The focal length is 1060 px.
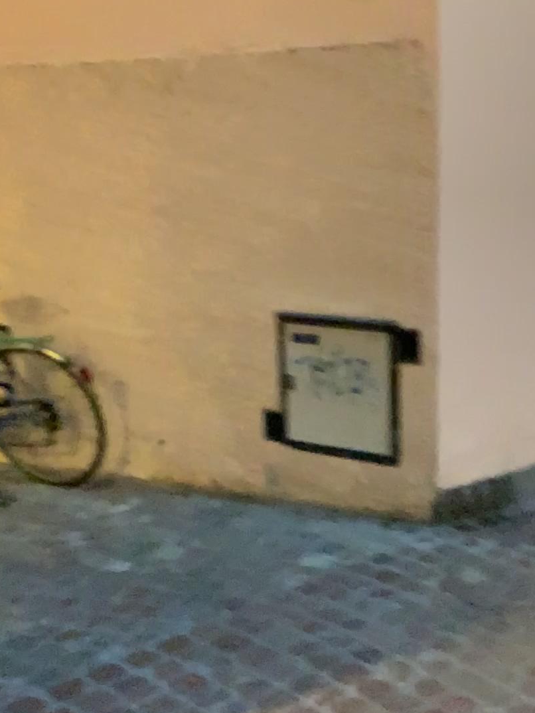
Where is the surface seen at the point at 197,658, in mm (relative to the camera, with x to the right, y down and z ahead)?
(-194, 835, 2929)

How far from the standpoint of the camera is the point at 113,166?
4.45 meters

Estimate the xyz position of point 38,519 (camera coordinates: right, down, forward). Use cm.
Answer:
(-93, 66, 436)

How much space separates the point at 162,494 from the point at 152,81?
1679 mm

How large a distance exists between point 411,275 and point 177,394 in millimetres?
1251

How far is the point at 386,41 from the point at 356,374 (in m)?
1.18

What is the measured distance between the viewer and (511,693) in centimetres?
265

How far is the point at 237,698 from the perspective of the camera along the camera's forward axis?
270 centimetres

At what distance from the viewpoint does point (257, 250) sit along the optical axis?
410 cm

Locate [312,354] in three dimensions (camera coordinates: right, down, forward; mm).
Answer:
(169, -5, 4042)

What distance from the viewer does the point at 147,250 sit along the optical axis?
442 centimetres

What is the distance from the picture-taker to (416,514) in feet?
12.8

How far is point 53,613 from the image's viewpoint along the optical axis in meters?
3.33

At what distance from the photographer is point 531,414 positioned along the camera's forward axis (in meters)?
4.00

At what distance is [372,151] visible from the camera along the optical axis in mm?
3726
